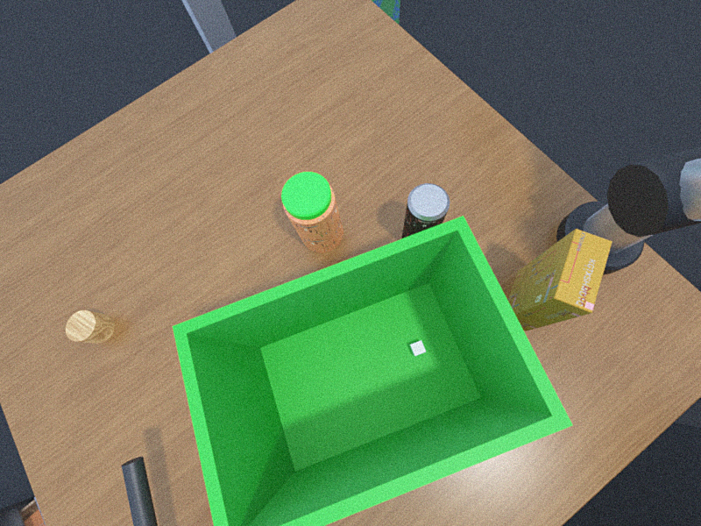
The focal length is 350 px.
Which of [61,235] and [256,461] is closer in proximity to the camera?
[256,461]

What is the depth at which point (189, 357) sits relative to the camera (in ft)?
1.07

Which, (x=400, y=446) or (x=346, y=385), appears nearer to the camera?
(x=400, y=446)

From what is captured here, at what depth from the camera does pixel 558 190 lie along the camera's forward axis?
0.58 meters

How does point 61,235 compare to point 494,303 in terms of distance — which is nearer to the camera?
point 494,303

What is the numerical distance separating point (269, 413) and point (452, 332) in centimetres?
27.9

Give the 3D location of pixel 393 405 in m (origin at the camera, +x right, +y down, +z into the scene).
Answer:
(0.062, 0.202, 0.502)

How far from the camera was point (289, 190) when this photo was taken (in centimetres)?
45.8

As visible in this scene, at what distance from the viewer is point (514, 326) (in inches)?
12.30

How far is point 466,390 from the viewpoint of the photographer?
1.642 feet

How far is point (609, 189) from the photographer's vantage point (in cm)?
43.1

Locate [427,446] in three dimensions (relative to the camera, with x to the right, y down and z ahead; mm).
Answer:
(75, 180, 347)

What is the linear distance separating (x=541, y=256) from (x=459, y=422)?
237 mm

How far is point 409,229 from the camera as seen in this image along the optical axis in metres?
0.50

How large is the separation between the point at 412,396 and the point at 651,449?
653 mm

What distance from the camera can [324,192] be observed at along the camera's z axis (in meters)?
0.45

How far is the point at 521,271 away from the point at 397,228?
199 millimetres

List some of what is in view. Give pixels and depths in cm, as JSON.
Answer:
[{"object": "jar", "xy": [313, 211], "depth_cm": 44.6}, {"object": "can", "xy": [425, 209], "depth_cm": 44.5}, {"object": "box", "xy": [560, 281], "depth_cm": 36.8}, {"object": "cylinder", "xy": [89, 327], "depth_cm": 53.3}]
